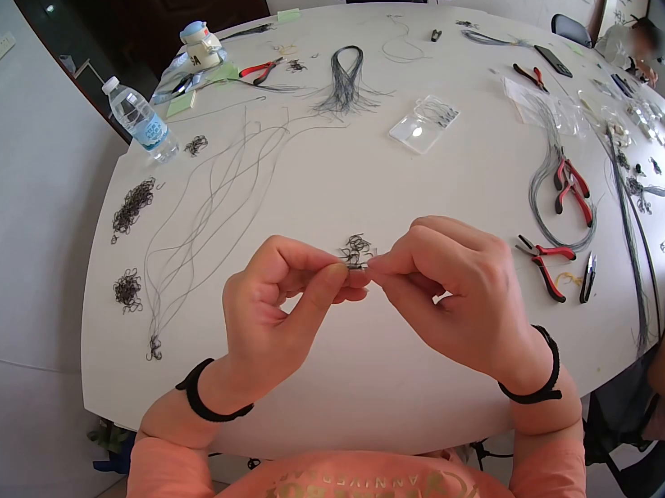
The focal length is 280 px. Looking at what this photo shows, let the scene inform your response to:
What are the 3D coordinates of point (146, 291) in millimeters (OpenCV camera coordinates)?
(-297, 69, 367)

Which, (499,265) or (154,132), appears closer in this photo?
(499,265)

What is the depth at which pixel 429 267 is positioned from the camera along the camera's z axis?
5.22 inches

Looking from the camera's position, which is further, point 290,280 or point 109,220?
point 109,220

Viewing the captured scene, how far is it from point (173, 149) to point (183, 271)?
0.26 meters

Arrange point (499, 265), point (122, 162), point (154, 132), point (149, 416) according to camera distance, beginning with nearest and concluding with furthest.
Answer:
1. point (499, 265)
2. point (149, 416)
3. point (154, 132)
4. point (122, 162)

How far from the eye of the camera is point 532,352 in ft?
0.45

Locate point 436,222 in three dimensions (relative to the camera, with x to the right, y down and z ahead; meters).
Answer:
(0.058, -0.015, 0.146)

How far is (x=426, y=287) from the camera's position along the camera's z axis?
15.9cm

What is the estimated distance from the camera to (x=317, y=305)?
17.1cm

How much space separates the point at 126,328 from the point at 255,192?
12.39 inches

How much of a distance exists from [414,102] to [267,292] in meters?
0.44

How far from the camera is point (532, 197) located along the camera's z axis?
1.162 feet

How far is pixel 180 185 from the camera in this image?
1.417 ft

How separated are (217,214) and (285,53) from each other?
0.47m

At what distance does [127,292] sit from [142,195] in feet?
0.63

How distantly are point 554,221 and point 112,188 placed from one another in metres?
0.85

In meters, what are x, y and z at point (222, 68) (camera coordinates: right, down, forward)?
(-0.281, -0.472, 0.564)

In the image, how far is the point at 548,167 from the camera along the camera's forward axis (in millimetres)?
370

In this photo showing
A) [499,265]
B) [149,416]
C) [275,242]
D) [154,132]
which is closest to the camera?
[499,265]

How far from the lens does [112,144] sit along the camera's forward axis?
27.87 inches

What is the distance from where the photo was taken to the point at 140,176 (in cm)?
45.3

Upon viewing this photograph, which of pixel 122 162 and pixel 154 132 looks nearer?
pixel 154 132
